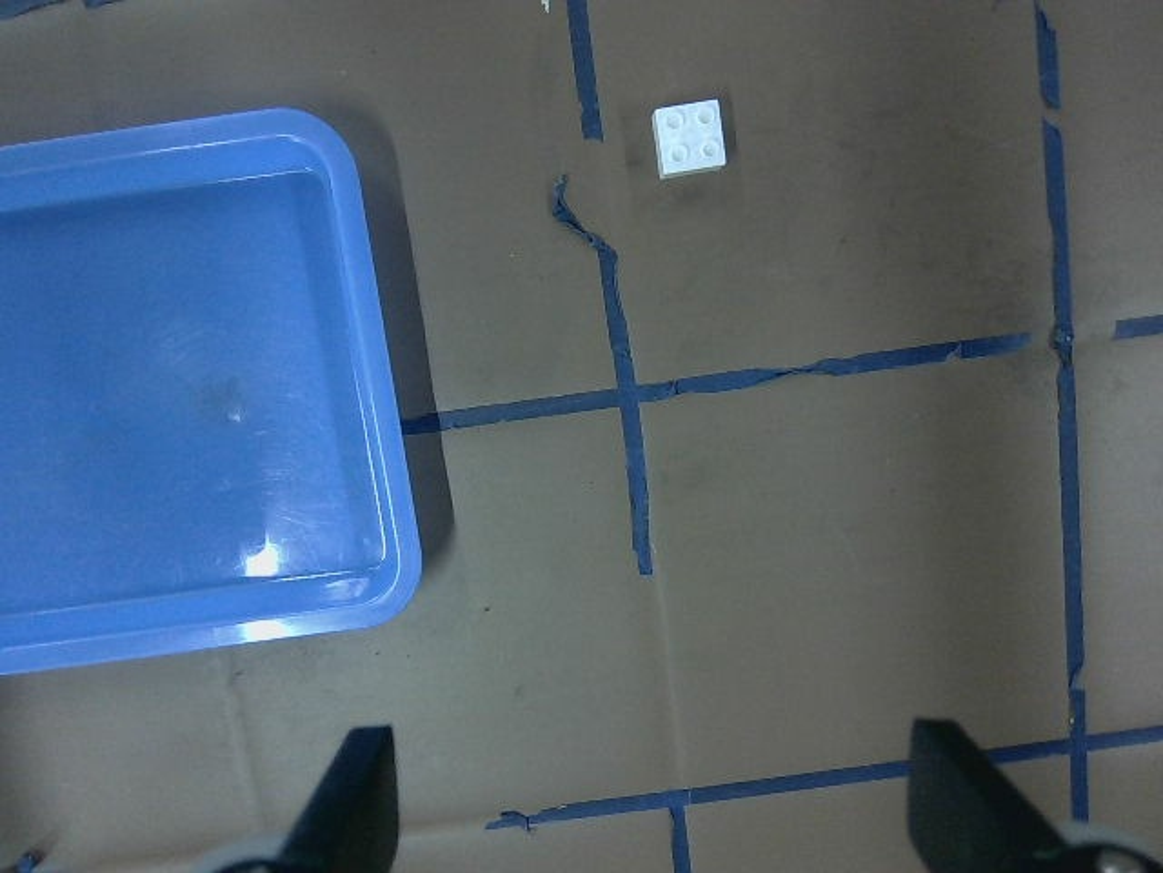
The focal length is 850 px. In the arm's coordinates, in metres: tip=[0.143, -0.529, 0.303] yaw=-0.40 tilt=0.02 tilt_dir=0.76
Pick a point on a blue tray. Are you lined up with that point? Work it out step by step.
Blue tray: at (204, 473)
Going straight down, the gripper lands at: (604, 490)
Offset right in the image: about -0.219 m
Offset up in the image: about 0.016 m
Image right, in the arm's axes = (cos(yaw), sin(yaw)) = (cos(-0.40), sin(-0.40)) = (0.921, -0.389)
Image up, in the arm's axes = (-sin(yaw), cos(yaw)) = (0.389, 0.921)
Move = offset right * image right + offset up * image up = -0.219 * (0.921, -0.389) + 0.016 * (0.389, 0.921) = (-0.195, 0.100) m
New position = tip + move = (0.143, -0.529) + (-0.195, 0.100) = (-0.052, -0.429) m
Length of the move = sqrt((-0.195)^2 + 0.100^2) = 0.219 m
Lined up (within 0.02 m)? 0.219 >= 0.02, so no
